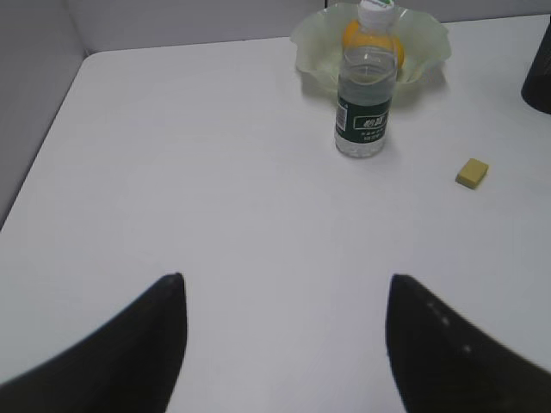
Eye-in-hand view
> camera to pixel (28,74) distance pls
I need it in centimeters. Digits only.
52.8
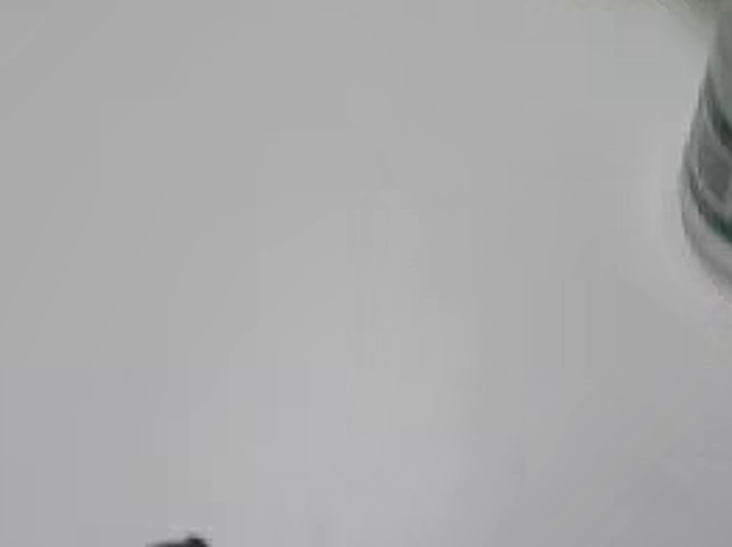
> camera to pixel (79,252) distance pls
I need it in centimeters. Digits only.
39.2
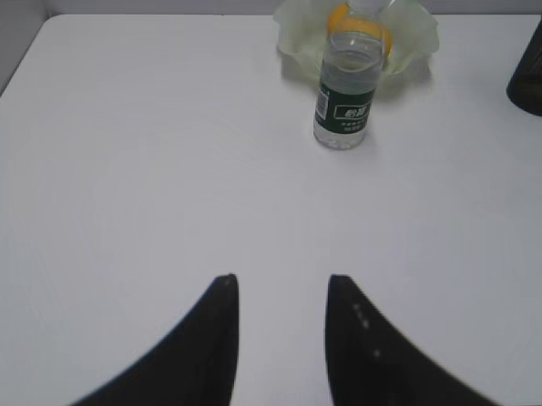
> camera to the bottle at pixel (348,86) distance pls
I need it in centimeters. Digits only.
43.1
